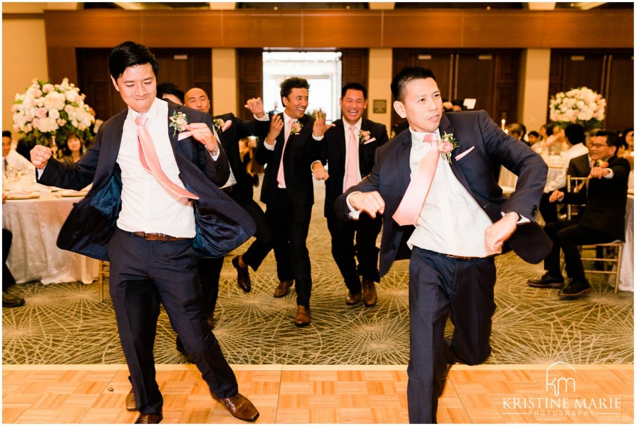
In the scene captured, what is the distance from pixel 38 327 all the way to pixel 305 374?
7.11ft

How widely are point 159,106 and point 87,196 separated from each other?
56cm

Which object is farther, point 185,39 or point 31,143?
point 185,39

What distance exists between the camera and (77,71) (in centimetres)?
1214

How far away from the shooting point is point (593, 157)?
4.75m

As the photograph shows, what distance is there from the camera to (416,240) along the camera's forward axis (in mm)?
2369

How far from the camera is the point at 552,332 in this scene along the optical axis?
3850mm

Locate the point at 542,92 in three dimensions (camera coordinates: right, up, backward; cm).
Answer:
(499, 267, -1188)

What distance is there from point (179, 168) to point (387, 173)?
0.91 m

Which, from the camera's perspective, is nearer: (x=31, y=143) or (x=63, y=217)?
(x=63, y=217)

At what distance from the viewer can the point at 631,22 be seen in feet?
38.1

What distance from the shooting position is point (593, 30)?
11562mm

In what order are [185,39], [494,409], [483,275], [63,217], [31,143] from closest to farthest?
[483,275] < [494,409] < [63,217] < [31,143] < [185,39]

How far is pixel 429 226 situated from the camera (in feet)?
7.56

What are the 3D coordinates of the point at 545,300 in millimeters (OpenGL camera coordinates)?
(1932, -740, -4551)

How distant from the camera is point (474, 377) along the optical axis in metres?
3.09

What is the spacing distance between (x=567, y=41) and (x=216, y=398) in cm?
1163

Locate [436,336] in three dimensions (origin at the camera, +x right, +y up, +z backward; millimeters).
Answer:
(494, -514, -2229)

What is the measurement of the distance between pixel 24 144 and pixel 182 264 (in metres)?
5.78

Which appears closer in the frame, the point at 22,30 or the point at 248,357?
the point at 248,357

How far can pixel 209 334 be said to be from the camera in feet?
8.45

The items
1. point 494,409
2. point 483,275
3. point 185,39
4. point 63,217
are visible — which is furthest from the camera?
point 185,39

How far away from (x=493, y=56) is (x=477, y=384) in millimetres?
10527
